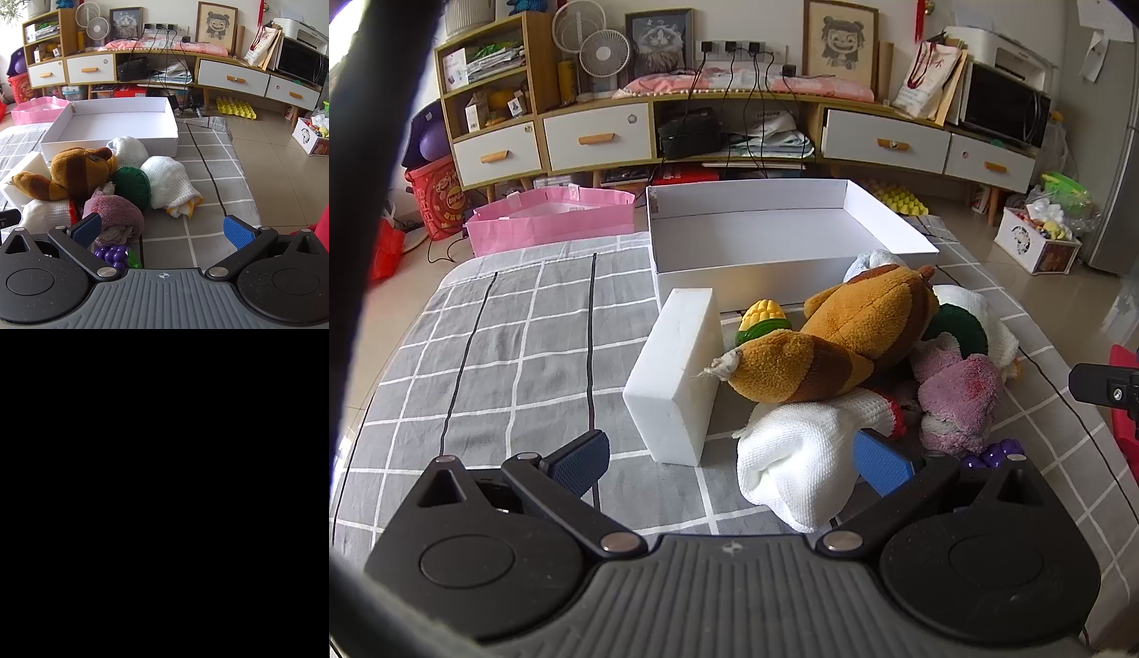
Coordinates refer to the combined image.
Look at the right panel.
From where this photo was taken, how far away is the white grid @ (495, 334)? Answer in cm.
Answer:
29.5
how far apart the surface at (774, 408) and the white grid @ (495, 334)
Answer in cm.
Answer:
25.9
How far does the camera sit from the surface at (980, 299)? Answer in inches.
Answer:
9.5
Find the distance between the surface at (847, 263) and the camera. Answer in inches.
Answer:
11.8
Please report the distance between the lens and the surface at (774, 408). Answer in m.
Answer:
0.186
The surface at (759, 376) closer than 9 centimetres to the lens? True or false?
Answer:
false
